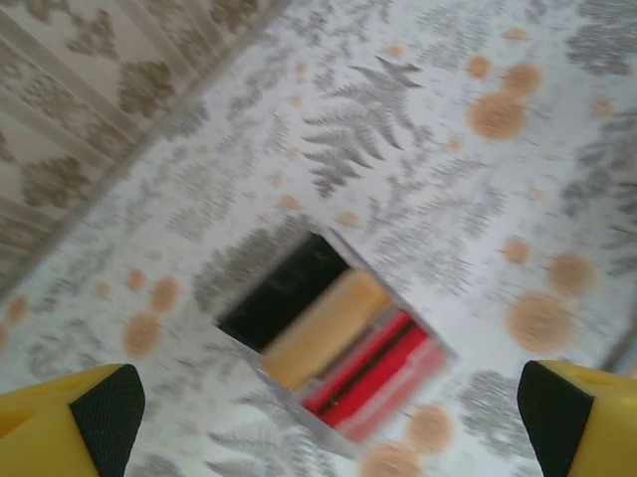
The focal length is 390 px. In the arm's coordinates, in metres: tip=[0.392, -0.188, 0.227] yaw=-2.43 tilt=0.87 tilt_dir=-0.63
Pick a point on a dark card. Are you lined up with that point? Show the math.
Dark card: at (283, 293)
Going straight down, the gripper lands at: (402, 390)
Offset right in the image ≈ -0.068 m
Offset up in the image ≈ 0.061 m
Image right, in the arm's axes = (cos(yaw), sin(yaw)) = (cos(-2.43), sin(-2.43)) = (-0.757, -0.653)
Image up, in the arm's axes = (-sin(yaw), cos(yaw)) = (0.653, -0.757)
Move = offset right × image right + offset up × image up = -0.068 × (-0.757, -0.653) + 0.061 × (0.653, -0.757) = (0.091, -0.002) m
Goal = tip + move = (0.392, -0.188) + (0.091, -0.002) = (0.483, -0.190) m
Length of the move = √(0.091² + (-0.002)²) = 0.091 m
Lined up (within 0.02 m)? 0.091 ≥ 0.02, so no
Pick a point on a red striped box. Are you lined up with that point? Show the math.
Red striped box: at (392, 372)
Going straight down, the gripper lands at: (402, 390)
Offset right in the image ≈ -0.004 m
Offset up in the image ≈ 0.011 m
Image right, in the arm's axes = (cos(yaw), sin(yaw)) = (cos(-2.43), sin(-2.43)) = (-0.757, -0.653)
Image up, in the arm's axes = (-sin(yaw), cos(yaw)) = (0.653, -0.757)
Move = offset right × image right + offset up × image up = -0.004 × (-0.757, -0.653) + 0.011 × (0.653, -0.757) = (0.010, -0.006) m
Goal = tip + move = (0.392, -0.188) + (0.010, -0.006) = (0.402, -0.194) m
Length of the move = √(0.010² + (-0.006)²) = 0.012 m
Lined up (within 0.02 m)? 0.012 < 0.02, so yes
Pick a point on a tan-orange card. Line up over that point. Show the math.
Tan-orange card: at (324, 327)
Going straight down, the gripper lands at: (402, 390)
Offset right in the image ≈ -0.043 m
Offset up in the image ≈ 0.039 m
Image right, in the arm's axes = (cos(yaw), sin(yaw)) = (cos(-2.43), sin(-2.43)) = (-0.757, -0.653)
Image up, in the arm's axes = (-sin(yaw), cos(yaw)) = (0.653, -0.757)
Move = offset right × image right + offset up × image up = -0.043 × (-0.757, -0.653) + 0.039 × (0.653, -0.757) = (0.058, -0.001) m
Goal = tip + move = (0.392, -0.188) + (0.058, -0.001) = (0.450, -0.189) m
Length of the move = √(0.058² + (-0.001)²) = 0.058 m
Lined up before moving (within 0.02 m)? 0.058 ≥ 0.02, so no
